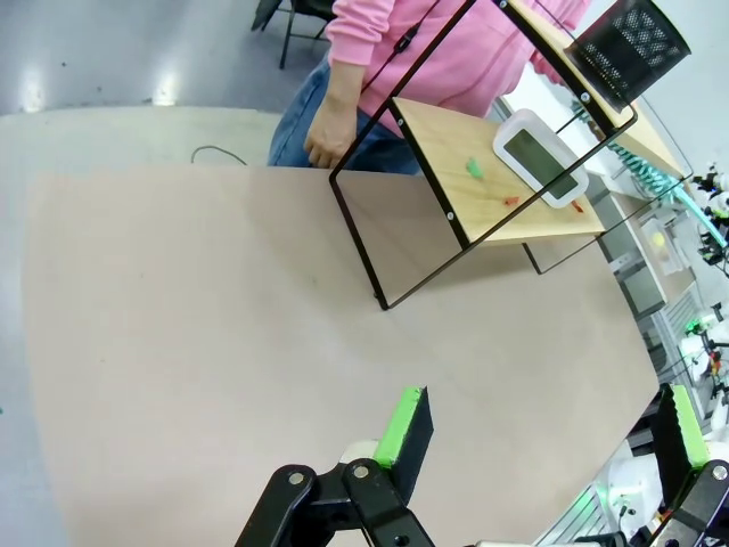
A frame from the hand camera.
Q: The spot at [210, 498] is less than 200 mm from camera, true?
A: No.
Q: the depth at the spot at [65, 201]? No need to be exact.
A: 344 mm.
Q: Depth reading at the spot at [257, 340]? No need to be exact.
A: 458 mm.
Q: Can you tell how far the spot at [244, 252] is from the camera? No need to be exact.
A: 492 mm.
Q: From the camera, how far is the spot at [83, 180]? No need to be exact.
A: 369 mm.
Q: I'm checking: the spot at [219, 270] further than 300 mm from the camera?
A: Yes.
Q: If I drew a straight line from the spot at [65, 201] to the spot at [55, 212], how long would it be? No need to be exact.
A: 20 mm.
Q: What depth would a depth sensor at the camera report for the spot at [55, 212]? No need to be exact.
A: 330 mm.
